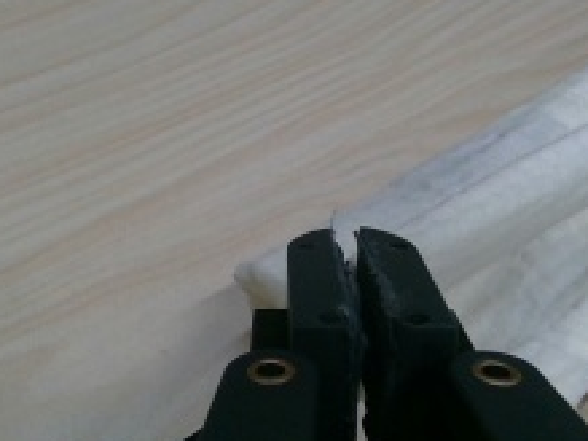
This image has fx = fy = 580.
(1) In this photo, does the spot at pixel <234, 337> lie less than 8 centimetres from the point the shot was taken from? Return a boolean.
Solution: False
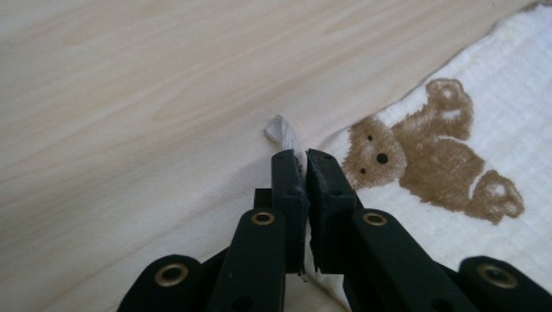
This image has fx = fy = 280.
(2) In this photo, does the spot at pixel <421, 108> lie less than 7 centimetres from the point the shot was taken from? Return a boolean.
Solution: False
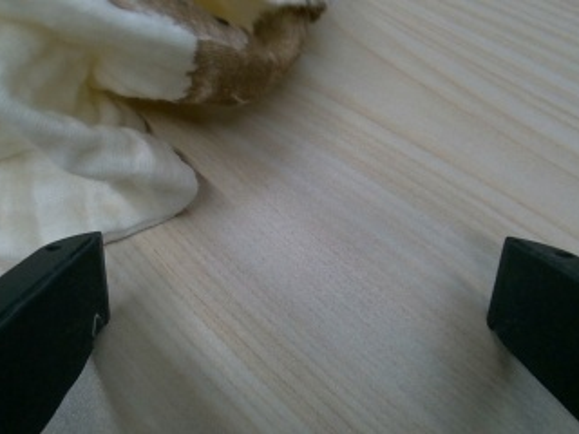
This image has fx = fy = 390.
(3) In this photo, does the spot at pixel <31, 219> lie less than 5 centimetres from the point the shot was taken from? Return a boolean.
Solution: False
